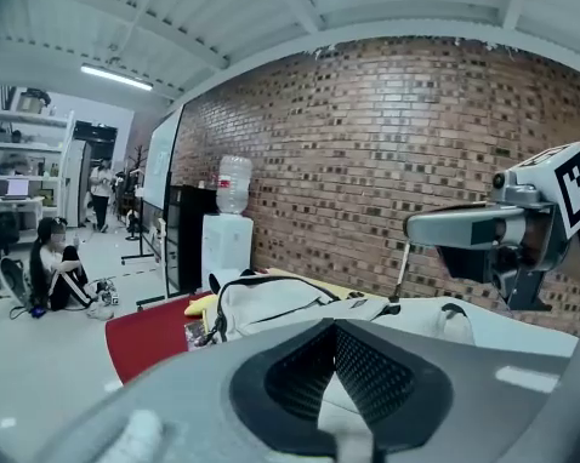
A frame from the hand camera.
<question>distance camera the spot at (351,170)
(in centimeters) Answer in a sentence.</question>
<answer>It's about 112.0 centimeters away.</answer>
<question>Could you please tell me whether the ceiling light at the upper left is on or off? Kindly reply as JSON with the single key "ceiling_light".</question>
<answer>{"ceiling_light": "on"}</answer>
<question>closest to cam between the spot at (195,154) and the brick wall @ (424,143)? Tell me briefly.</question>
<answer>The brick wall @ (424,143).</answer>
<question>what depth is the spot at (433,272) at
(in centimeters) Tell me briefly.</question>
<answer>Estimated at 85.2 centimeters.</answer>
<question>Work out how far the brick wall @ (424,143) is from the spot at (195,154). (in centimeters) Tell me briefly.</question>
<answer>Around 253.7 centimeters.</answer>
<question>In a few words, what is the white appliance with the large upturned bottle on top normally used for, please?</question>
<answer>Dispensing drinking water</answer>
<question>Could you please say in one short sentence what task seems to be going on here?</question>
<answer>The robot seems to be working with a white, bag-like item on the table.</answer>
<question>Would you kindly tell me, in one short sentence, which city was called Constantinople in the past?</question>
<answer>Istanbul, in present-day Turkey, was formerly called Constantinople.</answer>
